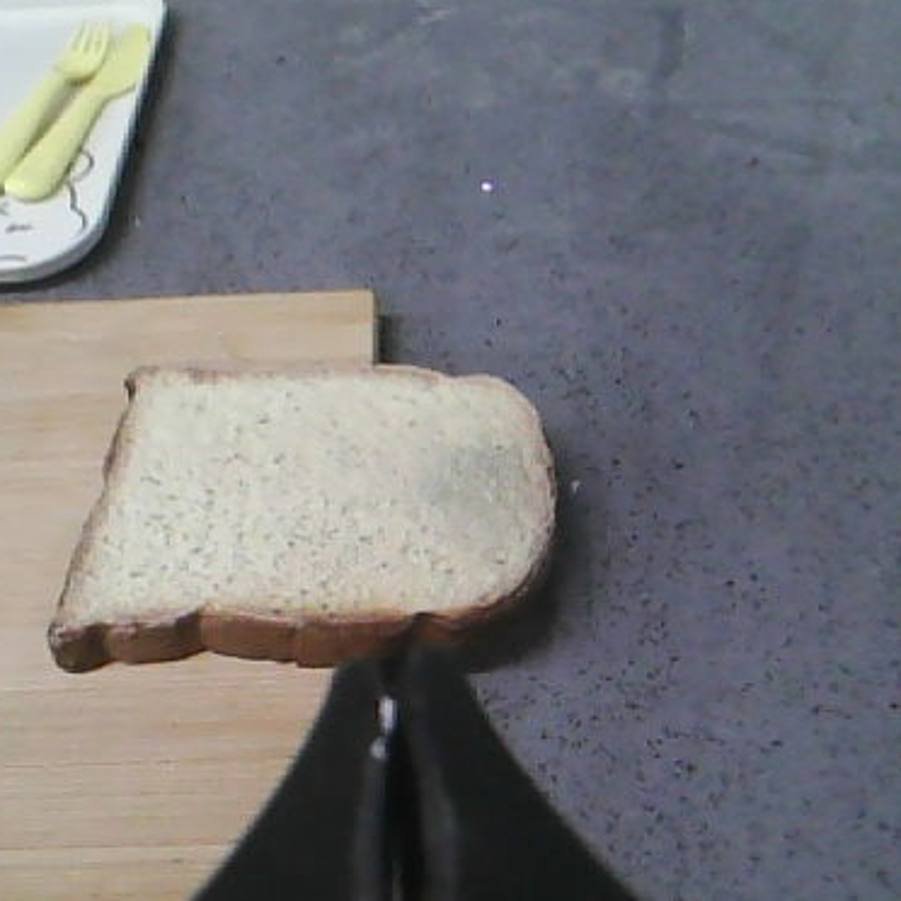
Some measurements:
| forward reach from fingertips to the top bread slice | 0.22 metres |
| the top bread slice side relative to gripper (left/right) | Left |
